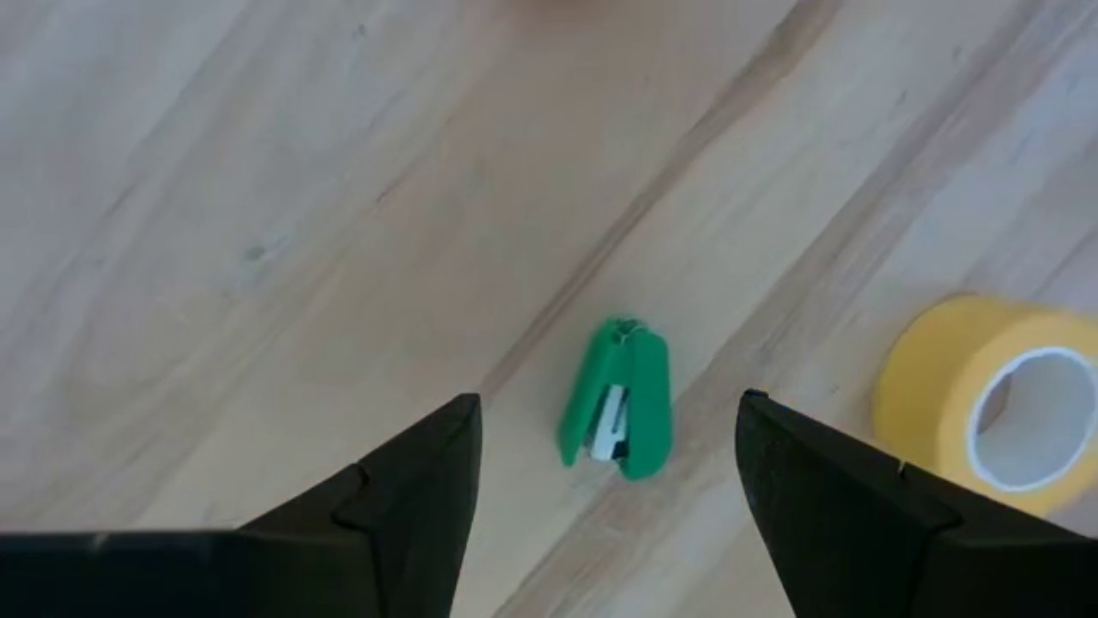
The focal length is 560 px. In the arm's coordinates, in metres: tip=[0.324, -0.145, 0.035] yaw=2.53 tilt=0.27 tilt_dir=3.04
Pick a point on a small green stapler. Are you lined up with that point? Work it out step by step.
Small green stapler: at (616, 400)
Where the gripper would land: (555, 354)
Error right in the image ≈ 0.012 m
Error up in the image ≈ -0.008 m
Image right, in the arm's axes = (cos(yaw), sin(yaw)) = (cos(2.53), sin(2.53)) = (-0.819, 0.574)
Image up, in the arm's axes = (-sin(yaw), cos(yaw)) = (-0.574, -0.819)
Move = error right * image right + error up * image up = 0.012 * (-0.819, 0.574) + (-0.008) * (-0.574, -0.819) = (-0.005, 0.013) m
Goal = tip + move = (0.324, -0.145) + (-0.005, 0.013) = (0.319, -0.132) m
Distance to move = sqrt((-0.005)^2 + 0.013^2) = 0.014 m
Lined up (within 0.02 m)? 0.014 < 0.02, so yes
